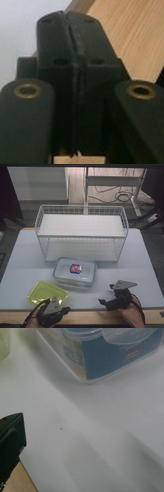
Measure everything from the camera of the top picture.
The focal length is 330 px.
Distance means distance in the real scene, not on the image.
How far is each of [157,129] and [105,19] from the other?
13.6 cm

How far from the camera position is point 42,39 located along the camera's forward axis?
0.100 m

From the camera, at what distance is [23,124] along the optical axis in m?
0.068

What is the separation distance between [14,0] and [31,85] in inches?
4.00

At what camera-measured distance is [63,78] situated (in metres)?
0.089

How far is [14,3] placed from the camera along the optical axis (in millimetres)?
169

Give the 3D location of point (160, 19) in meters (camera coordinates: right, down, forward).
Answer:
(0.047, -0.038, 0.205)

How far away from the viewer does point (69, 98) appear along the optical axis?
89 mm

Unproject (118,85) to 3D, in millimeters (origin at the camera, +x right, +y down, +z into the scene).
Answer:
(9, 1, 83)

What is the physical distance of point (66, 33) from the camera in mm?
107

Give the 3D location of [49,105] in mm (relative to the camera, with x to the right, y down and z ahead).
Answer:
(-7, 5, 75)

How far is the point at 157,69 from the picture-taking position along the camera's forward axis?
192mm

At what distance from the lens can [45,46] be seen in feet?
0.318

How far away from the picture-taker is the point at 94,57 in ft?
0.309

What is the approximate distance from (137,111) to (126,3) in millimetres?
142
